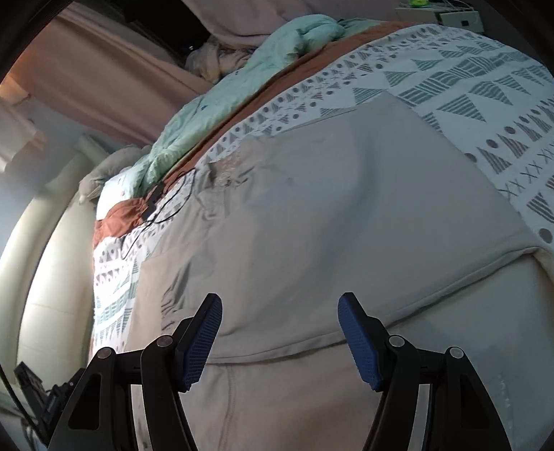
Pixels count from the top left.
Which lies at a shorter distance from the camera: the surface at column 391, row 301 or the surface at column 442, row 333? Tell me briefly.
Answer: The surface at column 442, row 333.
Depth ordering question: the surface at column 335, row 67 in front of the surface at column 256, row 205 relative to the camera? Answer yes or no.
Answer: No
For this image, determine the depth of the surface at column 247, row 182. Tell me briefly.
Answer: About 36.4 cm.
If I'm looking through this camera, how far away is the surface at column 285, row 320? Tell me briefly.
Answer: Somewhere near 18.5 cm.
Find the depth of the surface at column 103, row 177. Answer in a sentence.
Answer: It's about 95.5 cm away.
